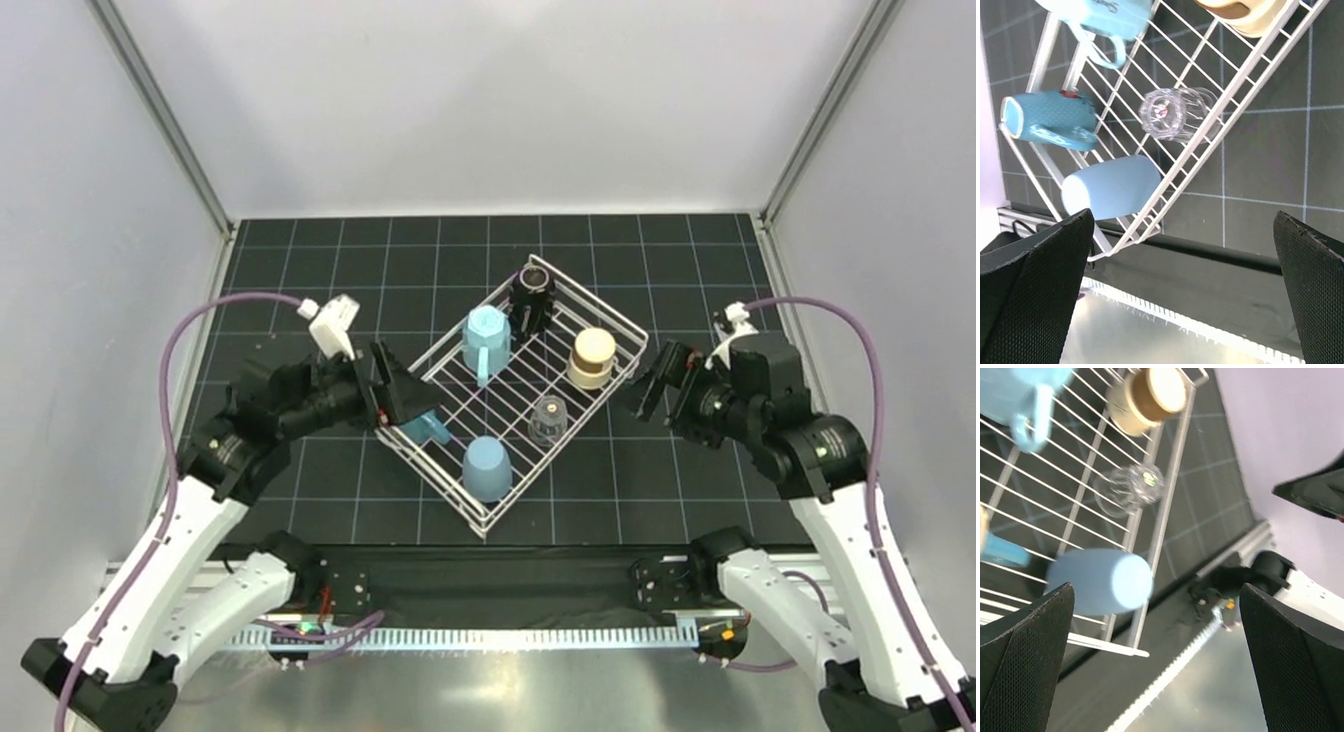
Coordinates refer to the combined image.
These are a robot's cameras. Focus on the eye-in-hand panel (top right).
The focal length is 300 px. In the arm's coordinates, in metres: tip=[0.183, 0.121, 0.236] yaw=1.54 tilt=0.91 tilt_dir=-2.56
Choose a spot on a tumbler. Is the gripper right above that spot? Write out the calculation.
Tumbler: at (1111, 187)
Going straight down, the gripper lands at: (1305, 170)
Offset right in the image ≈ -0.177 m
Offset up in the image ≈ -0.022 m
Image right, in the arm's axes = (cos(yaw), sin(yaw)) = (cos(1.54), sin(1.54)) = (0.031, 1.000)
Image up, in the arm's axes = (-sin(yaw), cos(yaw)) = (-1.000, 0.031)
Move = offset right × image right + offset up × image up = -0.177 × (0.031, 1.000) + (-0.022) × (-1.000, 0.031) = (0.017, -0.178) m
New position = tip + move = (0.183, 0.121) + (0.017, -0.178) = (0.200, -0.057) m
Distance to move = √(0.017² + (-0.178)²) = 0.179 m
Lined up (within 0.02 m)? 0.179 ≥ 0.02, so no
